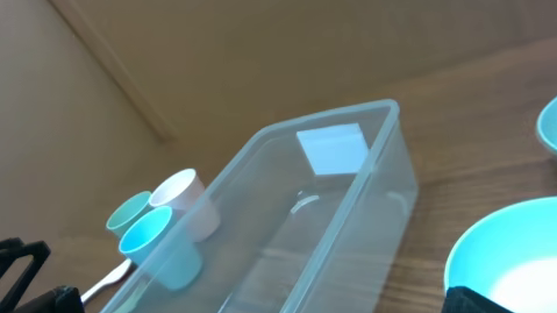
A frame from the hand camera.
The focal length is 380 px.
For this image, determine the depth of the surface at <236, 48>. Use centimeters. Leave out the unit.
75.1
For this image, determine the depth of the surface at <11, 212>. Use centimeters. Leave out the unit.
84.2
For this image, determine the depth of the surface at <79, 158>. Use centimeters. Leave out the unit.
95.9
For this image, determine the depth of the surface at <463, 105>. Use centimeters. Leave out the unit.
48.1
For this image, determine the depth of the surface at <550, 7>. Use centimeters. Leave out the unit.
48.7
